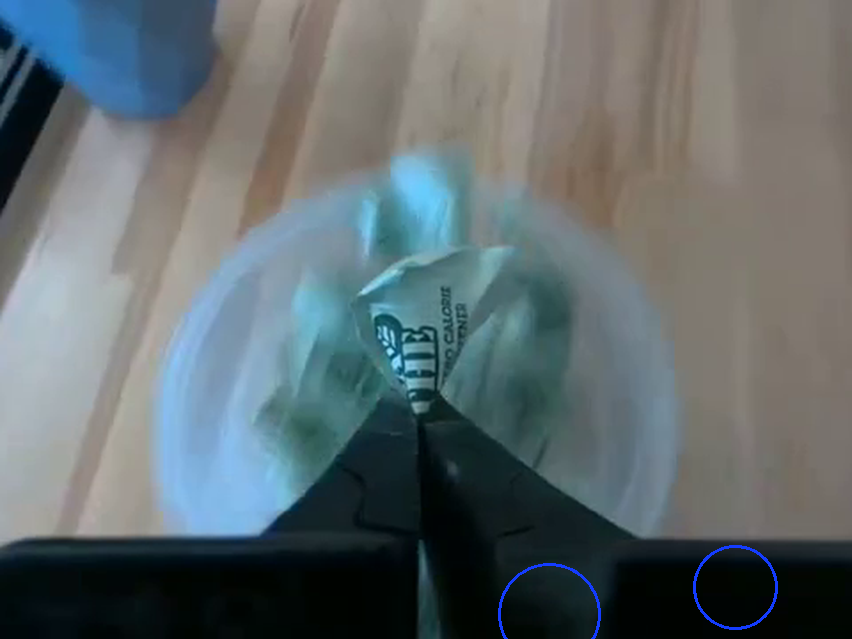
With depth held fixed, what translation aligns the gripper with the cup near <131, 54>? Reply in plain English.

For a straight-on approach to the cup near <131, 54>, shift the end effector 4.4 inches to the left and 3.2 inches up.

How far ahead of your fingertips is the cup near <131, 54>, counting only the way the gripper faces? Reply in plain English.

The forward distance from the fingertips along the tool axis to the cup near <131, 54> is 6.9 inches.

